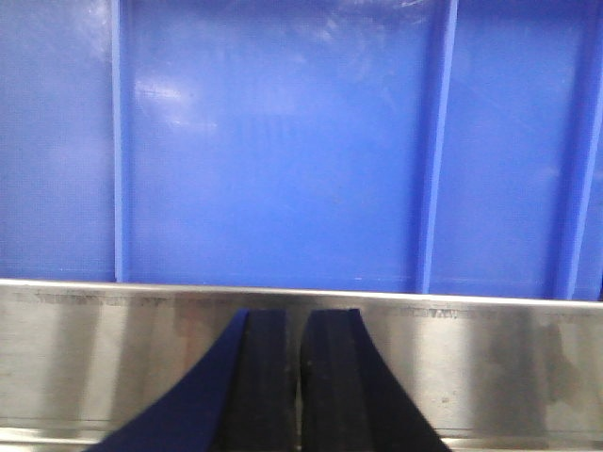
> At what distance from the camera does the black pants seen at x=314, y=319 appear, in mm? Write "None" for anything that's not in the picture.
None
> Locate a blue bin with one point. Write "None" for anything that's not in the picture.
x=284, y=152
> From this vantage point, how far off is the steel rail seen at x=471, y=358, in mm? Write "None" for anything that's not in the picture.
224
